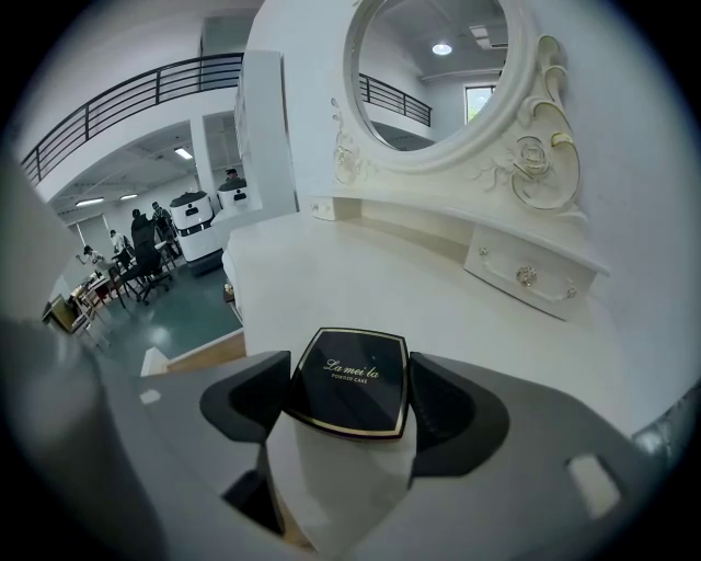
Prompt: I want the depth gap: how far behind the black square compact near (352,384) is the spot at (279,194) (cm)?
Response: around 95 centimeters

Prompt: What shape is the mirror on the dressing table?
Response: The mirror looks rounded, like a circle or an oval.

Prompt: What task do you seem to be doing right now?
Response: Picking up or placing a makeup compact at a dressing table

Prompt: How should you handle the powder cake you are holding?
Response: Grip it gently by its sides and keep it level, since pressed powder can crack if it is dropped or squeezed too hard.

Prompt: distance camera the white dressing table near (360,274)
Report lengths in cm.
Response: around 25 centimeters

